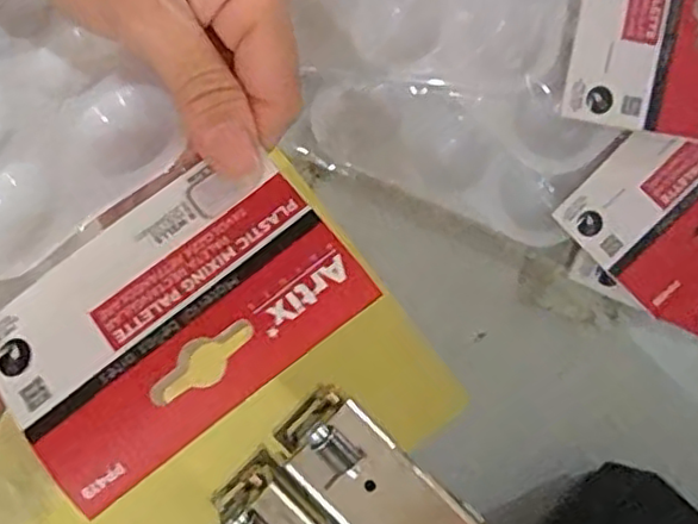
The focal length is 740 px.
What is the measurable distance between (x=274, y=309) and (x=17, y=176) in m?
0.094

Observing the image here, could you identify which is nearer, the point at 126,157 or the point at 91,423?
the point at 91,423

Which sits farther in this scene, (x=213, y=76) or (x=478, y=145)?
(x=478, y=145)

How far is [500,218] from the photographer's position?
1.053 ft

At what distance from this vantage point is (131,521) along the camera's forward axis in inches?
11.63

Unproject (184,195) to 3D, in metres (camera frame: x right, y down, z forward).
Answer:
(-0.049, -0.020, 0.209)

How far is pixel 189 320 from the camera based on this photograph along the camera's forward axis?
0.647 feet

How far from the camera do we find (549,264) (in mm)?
326

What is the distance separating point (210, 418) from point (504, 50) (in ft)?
0.615

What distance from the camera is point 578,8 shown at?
0.964 feet

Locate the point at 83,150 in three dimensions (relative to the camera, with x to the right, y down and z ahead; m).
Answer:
(-0.086, -0.036, 0.224)

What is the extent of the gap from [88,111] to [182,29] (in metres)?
0.052

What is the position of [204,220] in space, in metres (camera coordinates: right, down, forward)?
(-0.043, -0.012, 0.207)

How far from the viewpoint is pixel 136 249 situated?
204mm

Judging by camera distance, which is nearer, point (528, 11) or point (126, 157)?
point (126, 157)

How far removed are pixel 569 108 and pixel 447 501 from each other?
166 mm

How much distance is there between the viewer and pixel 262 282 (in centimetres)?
20.0

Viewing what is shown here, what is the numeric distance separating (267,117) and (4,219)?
8.8 cm

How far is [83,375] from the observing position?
7.63 inches

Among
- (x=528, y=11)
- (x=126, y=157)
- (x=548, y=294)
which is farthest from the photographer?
(x=548, y=294)

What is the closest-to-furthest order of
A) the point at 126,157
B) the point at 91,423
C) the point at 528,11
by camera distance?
the point at 91,423, the point at 126,157, the point at 528,11

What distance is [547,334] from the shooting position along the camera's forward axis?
331 millimetres

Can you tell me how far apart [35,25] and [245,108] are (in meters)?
0.099
